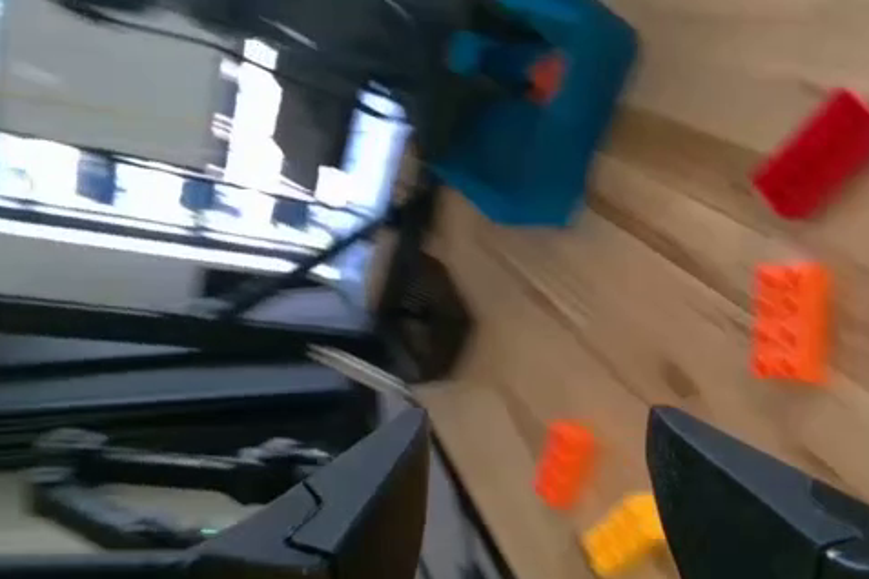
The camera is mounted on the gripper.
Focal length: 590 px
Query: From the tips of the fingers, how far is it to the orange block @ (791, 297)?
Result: ~25.6 cm
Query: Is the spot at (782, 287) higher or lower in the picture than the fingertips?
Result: higher
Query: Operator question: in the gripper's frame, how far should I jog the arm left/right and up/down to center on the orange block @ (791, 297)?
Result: right: 14.9 cm, down: 3.8 cm
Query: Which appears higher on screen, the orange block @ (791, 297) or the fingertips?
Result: the orange block @ (791, 297)
